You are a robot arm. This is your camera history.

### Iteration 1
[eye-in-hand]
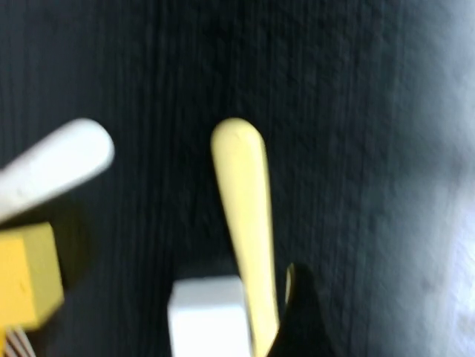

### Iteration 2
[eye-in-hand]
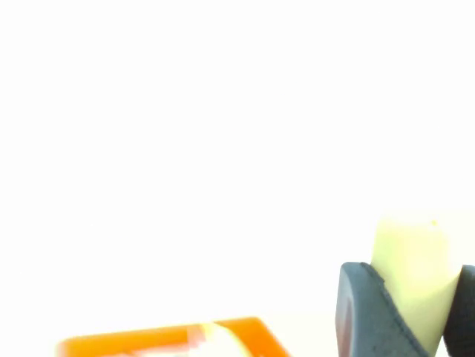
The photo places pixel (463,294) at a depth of 10.4 cm.
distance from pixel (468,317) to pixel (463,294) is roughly 0.5 cm
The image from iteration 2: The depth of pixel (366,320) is 8.3 cm.
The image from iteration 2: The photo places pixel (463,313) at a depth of 10.5 cm.
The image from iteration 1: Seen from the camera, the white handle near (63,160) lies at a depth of 19.8 cm.
